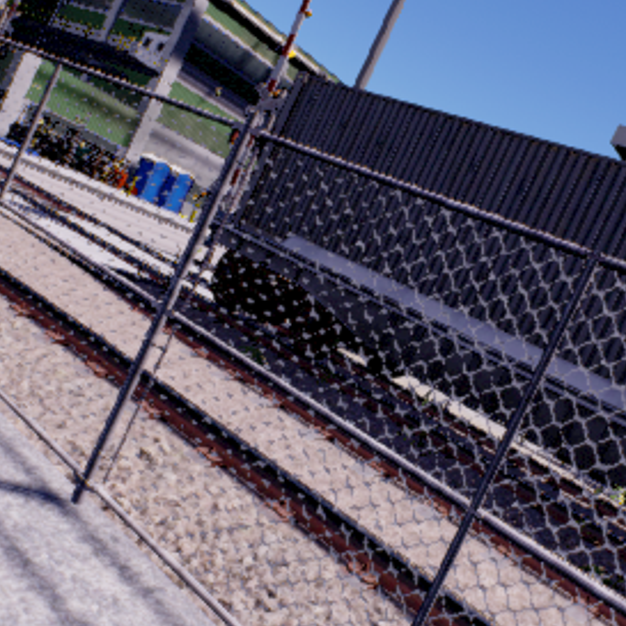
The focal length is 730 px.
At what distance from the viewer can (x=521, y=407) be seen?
8.51ft

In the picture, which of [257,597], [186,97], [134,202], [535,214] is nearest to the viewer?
[257,597]

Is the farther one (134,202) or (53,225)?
(134,202)

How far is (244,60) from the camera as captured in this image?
53833 millimetres

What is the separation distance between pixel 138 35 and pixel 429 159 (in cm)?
4794

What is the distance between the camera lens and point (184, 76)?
51.2m

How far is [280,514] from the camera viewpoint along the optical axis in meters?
4.54

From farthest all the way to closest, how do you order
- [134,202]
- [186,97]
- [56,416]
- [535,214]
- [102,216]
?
1. [186,97]
2. [134,202]
3. [102,216]
4. [535,214]
5. [56,416]

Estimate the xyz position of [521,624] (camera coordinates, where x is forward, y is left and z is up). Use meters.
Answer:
(4.54, -1.36, -2.02)

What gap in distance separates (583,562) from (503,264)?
12.1 feet

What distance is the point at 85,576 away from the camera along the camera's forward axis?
3.48 meters

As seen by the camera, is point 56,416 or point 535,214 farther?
point 535,214

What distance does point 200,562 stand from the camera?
151 inches

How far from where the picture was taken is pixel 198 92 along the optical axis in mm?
52272

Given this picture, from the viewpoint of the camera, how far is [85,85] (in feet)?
155

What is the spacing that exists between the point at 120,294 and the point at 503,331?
4840 millimetres

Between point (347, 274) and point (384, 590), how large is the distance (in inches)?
253

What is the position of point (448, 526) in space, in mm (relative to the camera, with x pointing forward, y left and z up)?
(5990, -1153, -1784)

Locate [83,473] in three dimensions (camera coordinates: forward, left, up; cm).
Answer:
(409, 118, -85)

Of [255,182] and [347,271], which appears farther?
[255,182]

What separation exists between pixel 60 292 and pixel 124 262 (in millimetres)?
5355

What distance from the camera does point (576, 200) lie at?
8.46 meters

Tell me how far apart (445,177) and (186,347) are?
404 centimetres
